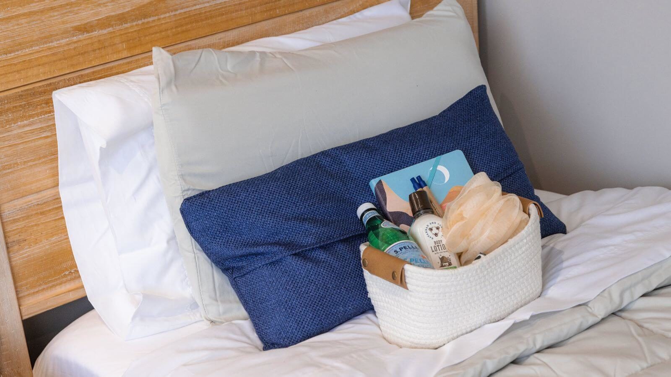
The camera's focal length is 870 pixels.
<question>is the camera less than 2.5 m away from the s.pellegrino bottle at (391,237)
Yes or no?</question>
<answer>yes</answer>
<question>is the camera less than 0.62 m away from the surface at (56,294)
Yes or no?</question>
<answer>no</answer>
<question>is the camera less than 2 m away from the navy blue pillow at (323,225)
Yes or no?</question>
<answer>yes</answer>
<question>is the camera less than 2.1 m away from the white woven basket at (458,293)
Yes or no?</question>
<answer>yes</answer>
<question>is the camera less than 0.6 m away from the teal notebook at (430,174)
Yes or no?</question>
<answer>no</answer>
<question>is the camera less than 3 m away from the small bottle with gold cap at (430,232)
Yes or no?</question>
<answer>yes</answer>
